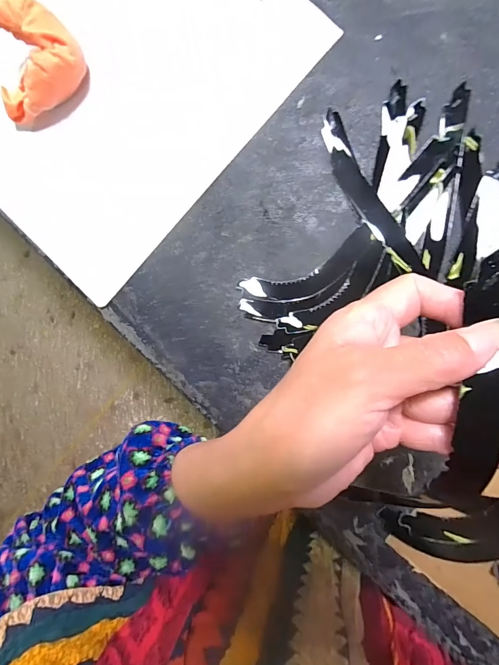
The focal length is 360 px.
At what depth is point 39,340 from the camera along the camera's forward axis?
1225 mm

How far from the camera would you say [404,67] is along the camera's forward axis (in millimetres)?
290

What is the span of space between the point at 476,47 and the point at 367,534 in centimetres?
40.6

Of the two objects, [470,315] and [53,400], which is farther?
[53,400]

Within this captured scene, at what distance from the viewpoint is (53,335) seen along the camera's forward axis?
121.1cm

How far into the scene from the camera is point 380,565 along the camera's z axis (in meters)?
0.311

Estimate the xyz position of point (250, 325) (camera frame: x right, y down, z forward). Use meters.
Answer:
(0.001, -0.006, 0.315)

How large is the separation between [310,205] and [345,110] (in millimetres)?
82

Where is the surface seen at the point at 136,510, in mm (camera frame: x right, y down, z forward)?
(-57, 89, 184)

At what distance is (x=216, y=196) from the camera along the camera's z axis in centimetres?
31.5

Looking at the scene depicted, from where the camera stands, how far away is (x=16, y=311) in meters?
1.207

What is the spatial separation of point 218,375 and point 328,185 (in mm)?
188

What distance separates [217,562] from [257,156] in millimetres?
345

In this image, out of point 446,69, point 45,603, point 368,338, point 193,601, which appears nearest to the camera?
point 368,338

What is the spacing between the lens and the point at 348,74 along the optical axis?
29.4 centimetres

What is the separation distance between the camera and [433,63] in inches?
11.40

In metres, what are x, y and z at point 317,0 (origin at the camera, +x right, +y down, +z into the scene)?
(0.058, -0.284, 0.300)

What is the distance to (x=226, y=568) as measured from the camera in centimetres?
30.3

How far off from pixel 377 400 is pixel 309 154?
0.241 metres

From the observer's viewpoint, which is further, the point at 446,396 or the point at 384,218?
the point at 384,218

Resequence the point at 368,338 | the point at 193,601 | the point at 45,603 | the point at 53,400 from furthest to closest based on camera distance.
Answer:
1. the point at 53,400
2. the point at 193,601
3. the point at 45,603
4. the point at 368,338

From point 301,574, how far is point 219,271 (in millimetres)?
264

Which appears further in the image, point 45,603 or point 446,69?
point 446,69
